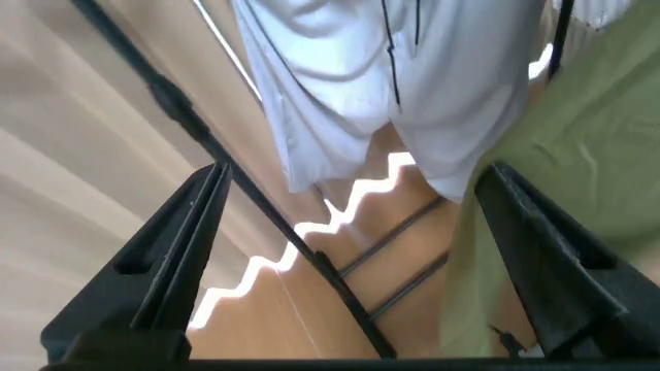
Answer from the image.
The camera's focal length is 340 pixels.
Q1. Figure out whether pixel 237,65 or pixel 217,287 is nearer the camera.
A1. Between pixel 217,287 and pixel 237,65, the lens is nearest to pixel 237,65.

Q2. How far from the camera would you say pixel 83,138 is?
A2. Pixel 83,138 has a depth from the camera of 0.637 metres.

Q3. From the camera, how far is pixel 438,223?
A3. Looking through the camera, pixel 438,223 is about 1.121 metres away.

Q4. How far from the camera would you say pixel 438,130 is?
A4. Pixel 438,130 has a depth from the camera of 0.583 metres.

